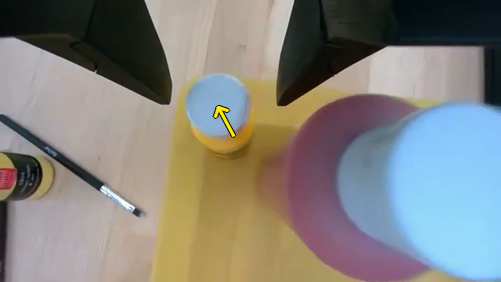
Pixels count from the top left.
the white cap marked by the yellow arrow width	0.026 m
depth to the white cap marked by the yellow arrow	0.104 m
